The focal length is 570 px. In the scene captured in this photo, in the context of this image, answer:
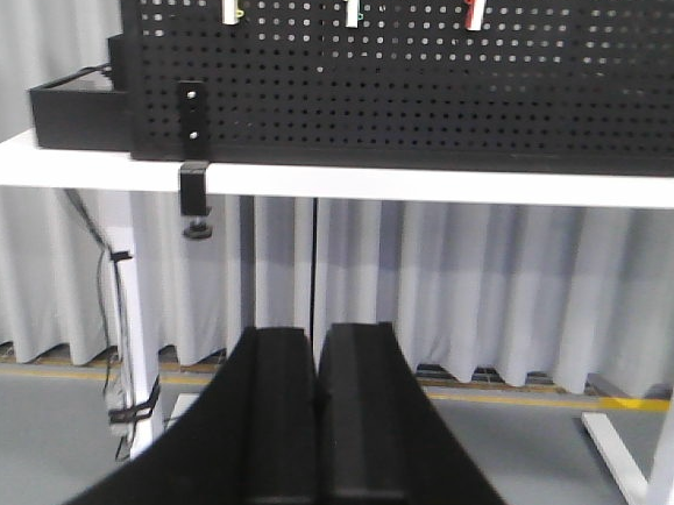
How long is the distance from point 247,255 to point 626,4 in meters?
1.055

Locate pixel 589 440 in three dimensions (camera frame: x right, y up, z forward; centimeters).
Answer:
(62.9, -46.7, 149.8)

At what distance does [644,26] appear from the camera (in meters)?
0.609

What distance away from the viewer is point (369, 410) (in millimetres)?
93

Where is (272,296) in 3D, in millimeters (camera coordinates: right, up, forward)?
(-169, -115, 1512)

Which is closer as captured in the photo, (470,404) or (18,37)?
(18,37)

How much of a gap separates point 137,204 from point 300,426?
92.4cm

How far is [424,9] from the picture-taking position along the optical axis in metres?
0.595

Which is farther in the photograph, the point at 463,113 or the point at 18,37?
the point at 18,37

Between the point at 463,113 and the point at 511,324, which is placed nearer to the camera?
the point at 463,113

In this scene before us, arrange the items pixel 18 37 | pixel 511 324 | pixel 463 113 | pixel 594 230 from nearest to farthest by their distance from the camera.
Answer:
pixel 463 113, pixel 18 37, pixel 594 230, pixel 511 324

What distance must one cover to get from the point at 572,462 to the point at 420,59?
3.858 feet

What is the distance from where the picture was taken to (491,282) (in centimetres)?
154.3

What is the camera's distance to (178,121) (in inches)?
25.02

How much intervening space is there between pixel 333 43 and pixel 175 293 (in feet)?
3.563

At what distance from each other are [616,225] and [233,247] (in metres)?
0.952

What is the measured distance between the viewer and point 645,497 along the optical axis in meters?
1.257

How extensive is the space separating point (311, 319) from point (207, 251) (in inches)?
12.77

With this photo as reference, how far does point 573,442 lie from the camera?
58.58 inches

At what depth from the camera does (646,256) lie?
150.1cm

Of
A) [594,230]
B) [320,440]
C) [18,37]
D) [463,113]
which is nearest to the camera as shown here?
[320,440]

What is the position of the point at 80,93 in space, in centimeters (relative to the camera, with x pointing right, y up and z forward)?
(-29.5, 18.3, 64.5)

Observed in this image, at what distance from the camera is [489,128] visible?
25.51 inches
